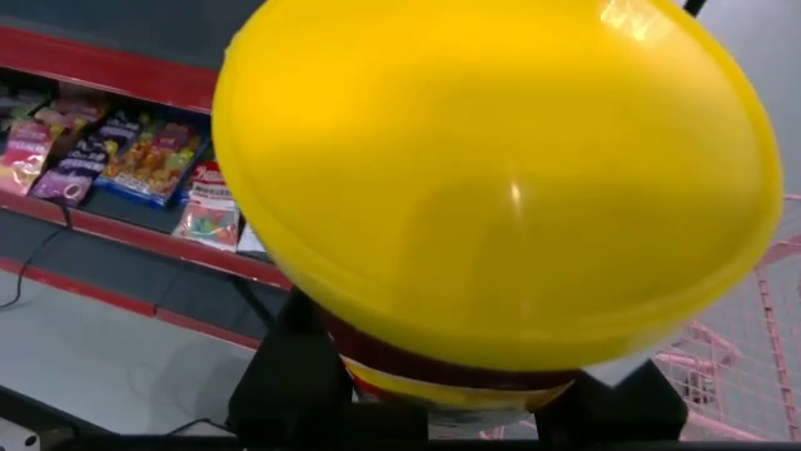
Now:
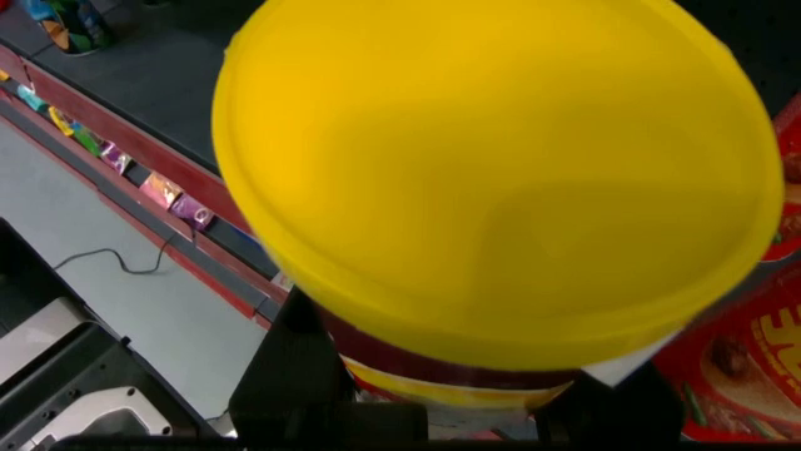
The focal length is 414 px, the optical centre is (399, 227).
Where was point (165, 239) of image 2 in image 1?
[24, 261]
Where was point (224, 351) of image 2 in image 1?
[127, 359]
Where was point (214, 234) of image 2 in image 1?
[94, 207]
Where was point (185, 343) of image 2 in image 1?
[76, 366]
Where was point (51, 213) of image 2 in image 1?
out of view
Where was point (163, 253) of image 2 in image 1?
[23, 278]
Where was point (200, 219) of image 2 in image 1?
[72, 195]
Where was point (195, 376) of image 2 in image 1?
[96, 395]
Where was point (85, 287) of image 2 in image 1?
out of view
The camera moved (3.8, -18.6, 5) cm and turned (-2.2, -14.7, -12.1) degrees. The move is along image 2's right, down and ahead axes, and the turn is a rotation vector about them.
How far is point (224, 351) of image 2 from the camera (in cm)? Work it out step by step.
In image 1: (127, 359)
Lens distortion: small
Corrected for the turn = (127, 359) rotated by (2.2, 14.7, 12.1) degrees = (244, 285)
Shift in y = 285 - 351 = -66 px
Pixels from centre = 285 - 227 = 58 px
Depth = (focal length * move down - pixels from centre * move ahead) / shift = (414 * (-18.6) - 58 * 5) / (-66) = (-7700.4 - 290) / (-66) = -7990.4 / (-66) = 121.1 cm
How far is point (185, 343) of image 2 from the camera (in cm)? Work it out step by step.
In image 1: (76, 366)
Lens distortion: small
Corrected for the turn = (76, 366) rotated by (2.2, 14.7, 12.1) degrees = (206, 280)
Shift in y = 280 - 343 = -63 px
Pixels from centre = 280 - 227 = 53 px
Depth = (focal length * move down - pixels from centre * move ahead) / shift = (414 * (-18.6) - 53 * 5) / (-63) = (-7700.4 - 265) / (-63) = -7965.4 / (-63) = 126.4 cm
